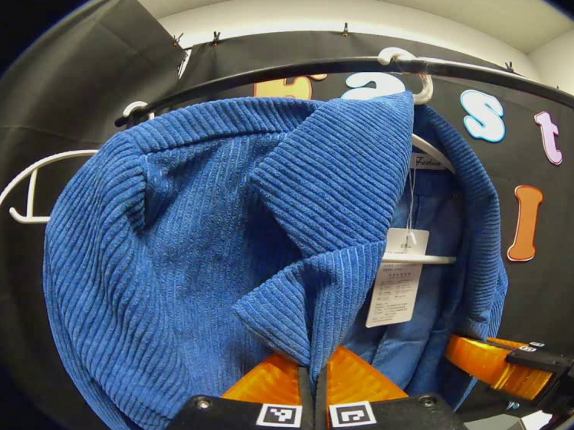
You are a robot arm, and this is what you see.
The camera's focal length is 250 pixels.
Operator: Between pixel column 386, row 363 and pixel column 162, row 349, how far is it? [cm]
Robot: 19.1 cm
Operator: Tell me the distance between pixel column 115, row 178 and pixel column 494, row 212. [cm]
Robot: 22.5 cm
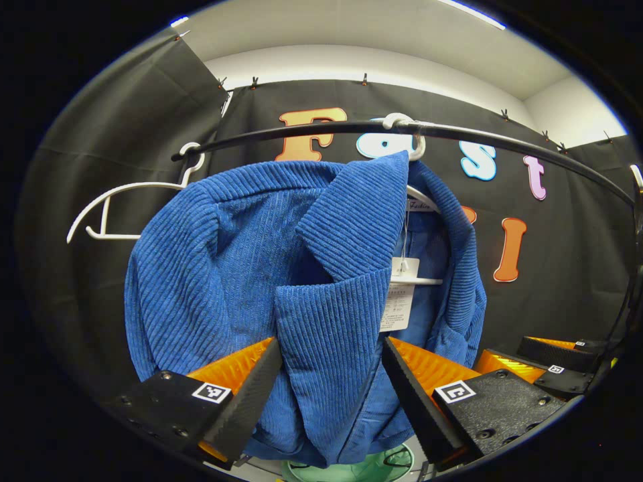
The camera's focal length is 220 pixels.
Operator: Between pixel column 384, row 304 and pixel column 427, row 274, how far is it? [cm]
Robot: 10.7 cm
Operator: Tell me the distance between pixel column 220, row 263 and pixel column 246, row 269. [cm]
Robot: 1.7 cm
